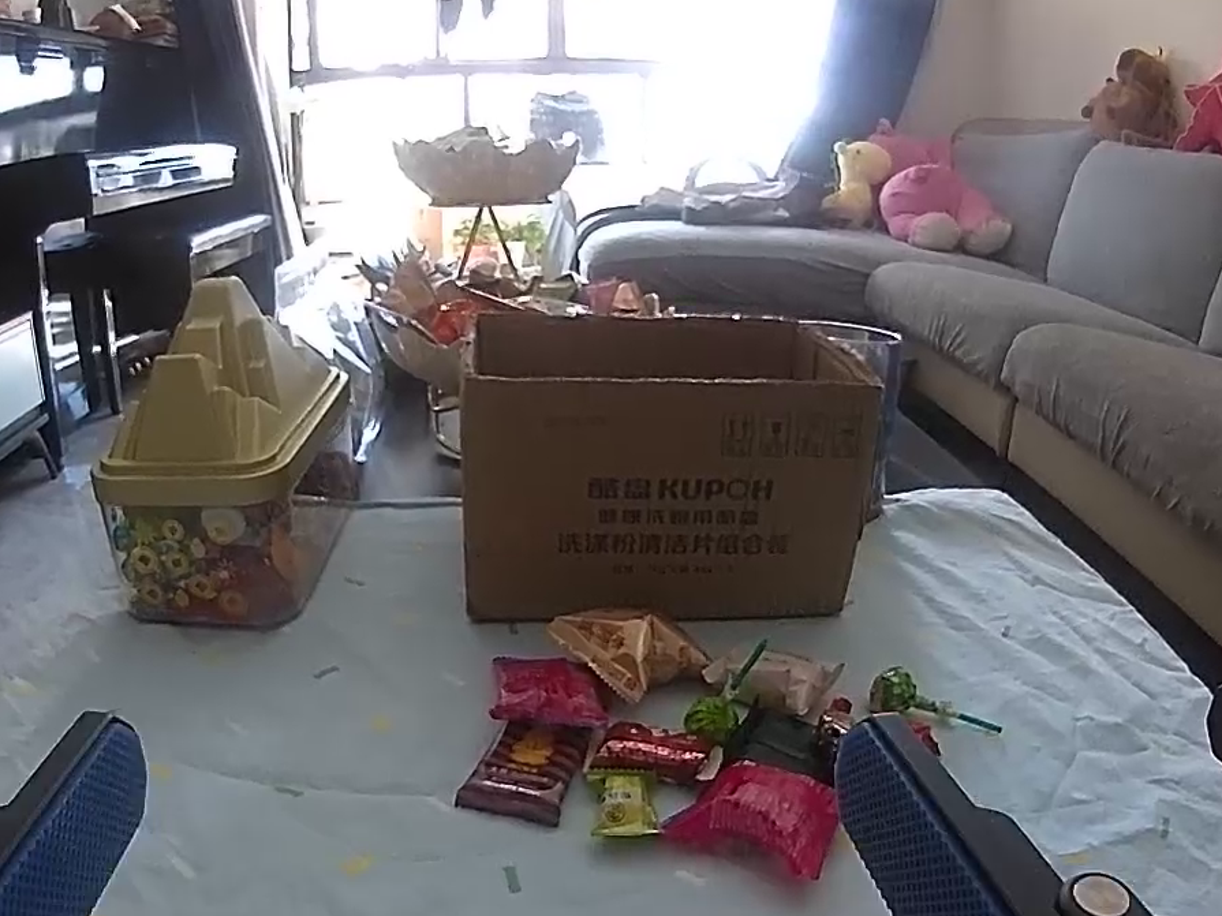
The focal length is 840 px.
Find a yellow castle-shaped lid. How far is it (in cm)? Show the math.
Pixel: (230, 411)
Edge pixels: (148, 377), (308, 465)
Span in the image = sqrt((308 - 148)^2 + (465 - 377)^2) = 183 px
Actual span ≈ 10.5 cm
Depth = focal length * actual span / span in the image = 840 * 10.5 / 183 = 48.2 cm
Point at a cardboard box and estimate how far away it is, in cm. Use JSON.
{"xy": [686, 467], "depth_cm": 44.0}
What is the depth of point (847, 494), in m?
0.444
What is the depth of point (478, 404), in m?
0.431
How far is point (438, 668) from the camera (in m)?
0.445
